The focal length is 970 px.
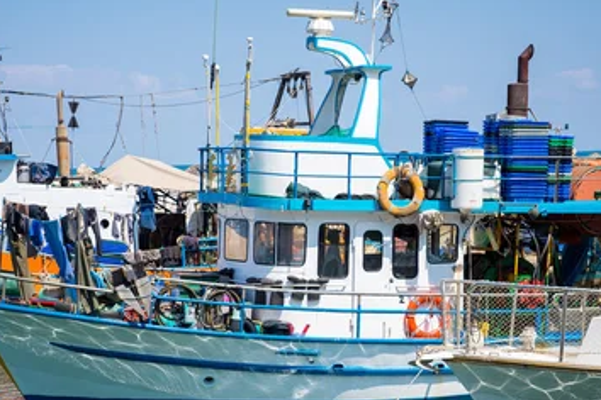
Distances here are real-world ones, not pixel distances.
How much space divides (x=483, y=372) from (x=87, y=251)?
579cm

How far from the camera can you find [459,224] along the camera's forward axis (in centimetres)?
1536

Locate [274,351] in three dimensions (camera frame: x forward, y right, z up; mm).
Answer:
(13529, -371, -2142)

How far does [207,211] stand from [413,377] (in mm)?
11308

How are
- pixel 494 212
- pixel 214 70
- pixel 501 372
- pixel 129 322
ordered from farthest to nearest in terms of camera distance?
pixel 214 70, pixel 494 212, pixel 129 322, pixel 501 372

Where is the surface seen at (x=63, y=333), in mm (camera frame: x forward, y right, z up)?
(12974, -3212, -1805)

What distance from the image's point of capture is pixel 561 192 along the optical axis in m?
15.6

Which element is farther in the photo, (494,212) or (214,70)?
(214,70)

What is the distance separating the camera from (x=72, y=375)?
13.4 m

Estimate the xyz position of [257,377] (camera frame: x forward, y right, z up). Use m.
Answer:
(13.67, -0.62, -2.53)

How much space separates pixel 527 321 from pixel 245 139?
5.68 m

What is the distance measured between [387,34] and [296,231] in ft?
12.6

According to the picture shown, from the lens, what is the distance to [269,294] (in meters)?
14.5

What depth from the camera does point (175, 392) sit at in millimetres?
13565

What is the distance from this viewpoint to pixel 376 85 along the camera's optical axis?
15.6 metres

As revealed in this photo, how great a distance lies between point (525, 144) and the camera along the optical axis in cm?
1536

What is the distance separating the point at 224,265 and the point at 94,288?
10.8 ft

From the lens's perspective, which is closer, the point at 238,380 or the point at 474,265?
the point at 238,380

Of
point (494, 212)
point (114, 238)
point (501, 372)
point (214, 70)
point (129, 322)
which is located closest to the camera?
point (501, 372)

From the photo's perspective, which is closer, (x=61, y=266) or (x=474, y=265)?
(x=61, y=266)

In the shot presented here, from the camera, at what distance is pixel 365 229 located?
14.8m

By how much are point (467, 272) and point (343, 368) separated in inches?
130

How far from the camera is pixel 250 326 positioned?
1388 centimetres
